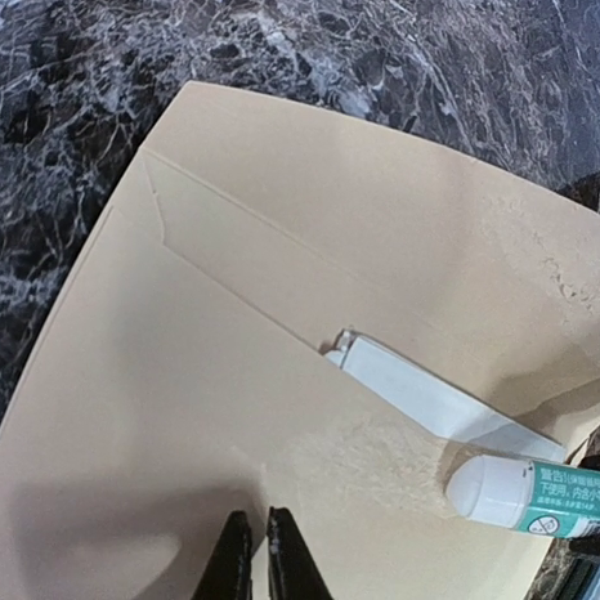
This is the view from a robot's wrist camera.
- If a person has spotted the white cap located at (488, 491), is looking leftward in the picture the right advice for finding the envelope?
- yes
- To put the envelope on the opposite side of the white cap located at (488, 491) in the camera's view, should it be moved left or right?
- right
